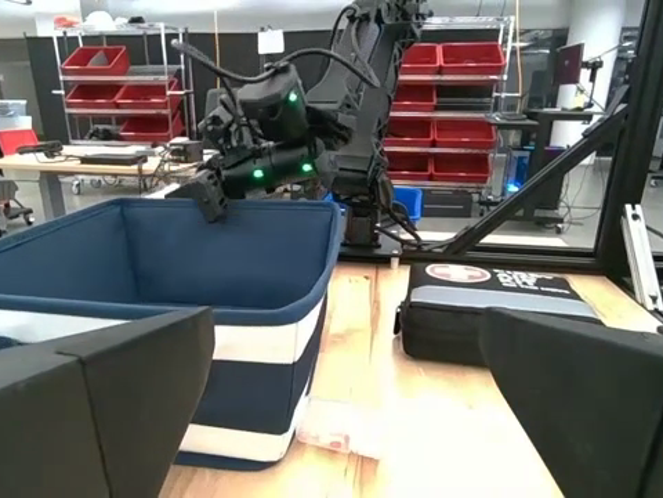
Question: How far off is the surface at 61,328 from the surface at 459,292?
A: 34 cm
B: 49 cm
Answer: A

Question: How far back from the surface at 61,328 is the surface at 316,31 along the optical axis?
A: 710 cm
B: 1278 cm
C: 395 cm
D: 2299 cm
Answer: C

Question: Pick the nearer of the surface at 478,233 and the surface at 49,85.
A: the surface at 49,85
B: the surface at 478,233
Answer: B

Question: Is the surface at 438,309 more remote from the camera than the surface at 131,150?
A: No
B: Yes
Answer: A

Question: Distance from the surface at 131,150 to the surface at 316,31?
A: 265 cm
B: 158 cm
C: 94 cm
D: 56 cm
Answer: A

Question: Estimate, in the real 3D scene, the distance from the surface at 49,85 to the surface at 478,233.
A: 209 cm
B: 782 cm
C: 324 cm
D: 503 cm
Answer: D

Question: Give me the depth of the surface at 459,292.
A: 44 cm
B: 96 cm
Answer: A

